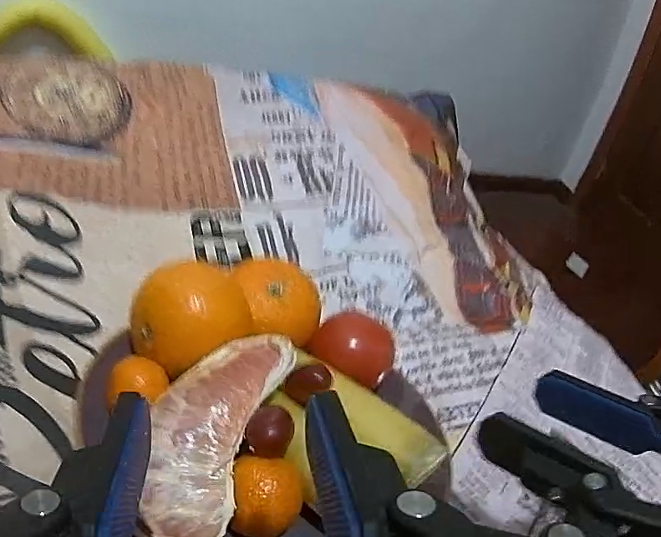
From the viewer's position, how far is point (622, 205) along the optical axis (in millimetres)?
1851

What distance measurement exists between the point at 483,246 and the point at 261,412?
1.088 feet

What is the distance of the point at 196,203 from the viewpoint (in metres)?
0.402

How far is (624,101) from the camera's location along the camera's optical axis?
1.772 metres

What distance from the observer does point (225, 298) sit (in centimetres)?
24.6

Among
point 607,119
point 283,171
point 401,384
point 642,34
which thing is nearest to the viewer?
point 401,384

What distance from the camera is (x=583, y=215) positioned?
2037mm

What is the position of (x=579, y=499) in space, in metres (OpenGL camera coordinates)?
(0.076, -0.065, -0.126)

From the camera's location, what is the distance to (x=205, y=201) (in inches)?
15.94

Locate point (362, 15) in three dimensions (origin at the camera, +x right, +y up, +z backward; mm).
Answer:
(110, 686, -1286)

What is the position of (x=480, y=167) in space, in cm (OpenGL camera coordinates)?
(58.5, 38.3, -190.1)

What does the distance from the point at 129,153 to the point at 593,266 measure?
1856mm

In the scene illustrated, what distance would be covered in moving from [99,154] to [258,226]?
15.1 cm

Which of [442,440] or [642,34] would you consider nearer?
[442,440]

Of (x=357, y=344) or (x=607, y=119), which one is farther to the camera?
(x=607, y=119)

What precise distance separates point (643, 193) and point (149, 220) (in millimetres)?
1984

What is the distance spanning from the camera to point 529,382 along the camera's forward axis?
1.142 feet

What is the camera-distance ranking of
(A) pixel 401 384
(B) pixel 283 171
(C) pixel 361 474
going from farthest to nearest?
(B) pixel 283 171, (A) pixel 401 384, (C) pixel 361 474

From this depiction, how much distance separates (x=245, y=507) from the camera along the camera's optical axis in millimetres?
184

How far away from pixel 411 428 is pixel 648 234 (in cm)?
196.0

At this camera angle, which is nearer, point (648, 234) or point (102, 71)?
point (102, 71)

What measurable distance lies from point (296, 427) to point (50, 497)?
0.159 meters

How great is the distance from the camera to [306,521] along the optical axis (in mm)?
217
